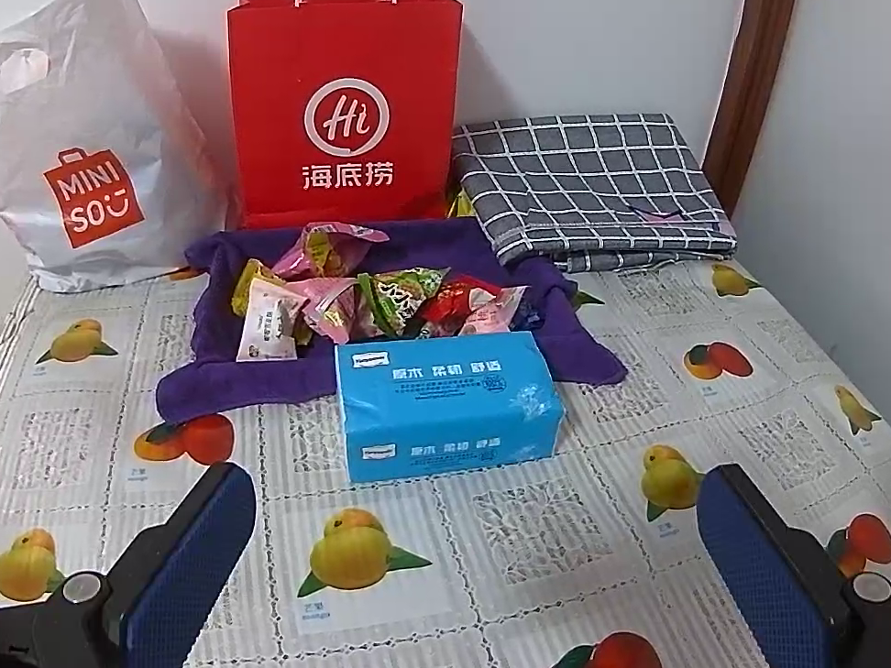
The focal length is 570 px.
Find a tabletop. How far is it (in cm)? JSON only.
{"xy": [447, 600], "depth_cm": 32.1}
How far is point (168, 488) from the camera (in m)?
0.352
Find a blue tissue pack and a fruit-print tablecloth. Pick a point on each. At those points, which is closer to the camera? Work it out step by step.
Blue tissue pack: at (447, 402), depth ≈ 38.1 cm
Fruit-print tablecloth: at (394, 609), depth ≈ 31.1 cm
Compare the depths: 31.1 < 38.1
Answer: fruit-print tablecloth
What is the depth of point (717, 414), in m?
0.476
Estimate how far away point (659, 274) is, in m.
0.649
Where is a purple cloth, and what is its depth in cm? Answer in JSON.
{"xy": [228, 380], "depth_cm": 41.1}
